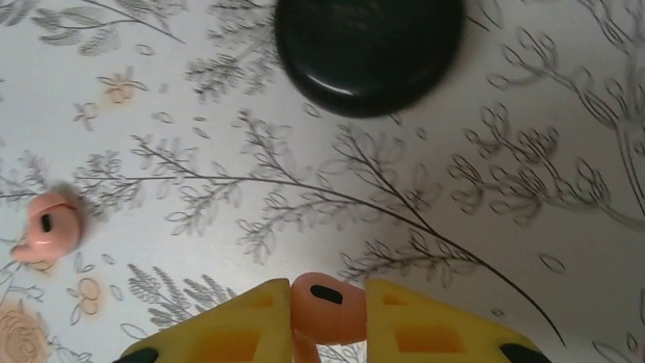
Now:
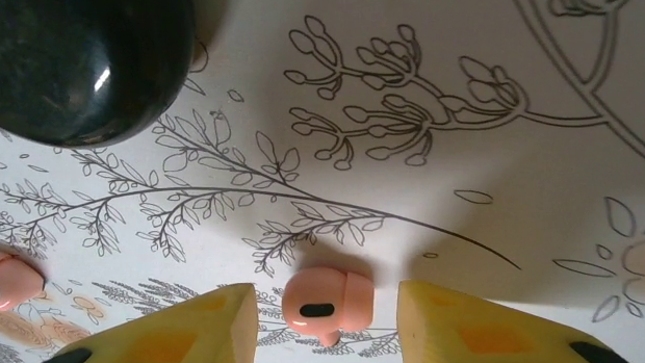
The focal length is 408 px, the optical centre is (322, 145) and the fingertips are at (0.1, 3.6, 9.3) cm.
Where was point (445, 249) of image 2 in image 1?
[512, 309]
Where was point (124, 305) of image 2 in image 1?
[139, 303]
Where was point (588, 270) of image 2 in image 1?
[617, 360]
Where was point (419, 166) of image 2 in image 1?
[523, 227]
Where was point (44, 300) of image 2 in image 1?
[39, 273]
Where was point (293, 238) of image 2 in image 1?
[388, 265]
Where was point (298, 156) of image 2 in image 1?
[438, 191]
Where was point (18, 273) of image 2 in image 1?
[72, 221]
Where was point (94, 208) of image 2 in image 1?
[218, 184]
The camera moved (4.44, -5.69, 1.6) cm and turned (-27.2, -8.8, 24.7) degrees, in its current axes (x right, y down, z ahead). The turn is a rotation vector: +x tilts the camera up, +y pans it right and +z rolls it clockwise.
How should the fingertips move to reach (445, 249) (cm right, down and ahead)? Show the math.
Same point in image 1: (512, 309)
Lens distortion: small
With the camera's turn undone = (512, 309) rotated by (27.2, 8.8, -24.7) degrees = (601, 5)
Shift in y = 5 − 249 = -244 px
Pixels from centre = 5 − 145 = -140 px
Depth = (focal length × move down − pixels from centre × move ahead) ÷ shift = (408 × (-5.69) − (-140) × 1.6) ÷ (-244) = (-2321.52 − (-224)) ÷ (-244) = -2097.52 ÷ (-244) = 8.6 cm
Right of the camera = (x − centre x) × depth ÷ focal length = (445 − 322) × 8.6 ÷ 408 = 2.6 cm
Down from the camera = (y − centre y) × depth ÷ focal length = (249 − 145) × 8.6 ÷ 408 = 2.2 cm
Offset = (right, down, depth) − fingertips = (2.6, 2.2, 8.6) − (0.1, 3.6, 9.3) = (2.5, -1.4, -0.7) cm
Would closing now pinch that exact spot? maybe
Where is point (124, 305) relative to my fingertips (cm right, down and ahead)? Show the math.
Same point in image 1: (139, 303)
Lens distortion: small
With the camera's turn undone = (139, 303) rotated by (27.2, 8.8, -24.7) degrees = (254, 145)
Shift in y = 145 − 305 = -160 px
Pixels from centre = 145 − 145 = 0 px
Depth = (focal length × move down − pixels from centre × move ahead) ÷ shift = (408 × (-5.69) − 0 × 1.6) ÷ (-160) = (-2321.52 − 0) ÷ (-160) = -2321.52 ÷ (-160) = 14.5 cm
Right of the camera = (x − centre x) × depth ÷ focal length = (124 − 322) × 14.5 ÷ 408 = -7.0 cm
Down from the camera = (y − centre y) × depth ÷ focal length = (305 − 145) × 14.5 ÷ 408 = 5.7 cm
Offset = (right, down, depth) − fingertips = (-7.0, 5.7, 14.5) − (0.1, 3.6, 9.3) = (-7.1, 2.1, 5.2) cm
Would closing now pinch that exact spot? no
